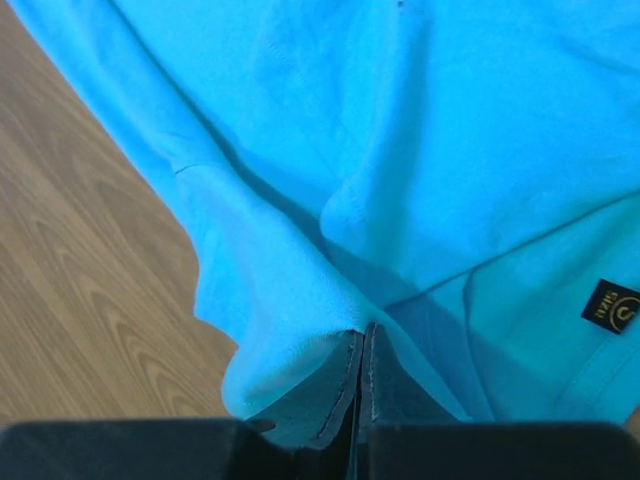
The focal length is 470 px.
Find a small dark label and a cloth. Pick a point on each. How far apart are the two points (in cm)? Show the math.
Small dark label: at (613, 307), depth ≈ 16.4 cm
Cloth: at (430, 161), depth ≈ 19.5 cm
Difference across the image ≈ 8.4 cm
Depth difference = 19.5 − 16.4 = 3.1 cm
Total distance = √(difference across the image² + depth difference²) = √(8.4² + 3.1²) = 9.0 cm
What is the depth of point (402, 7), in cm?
19.7
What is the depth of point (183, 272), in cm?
28.4
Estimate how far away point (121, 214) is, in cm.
31.2
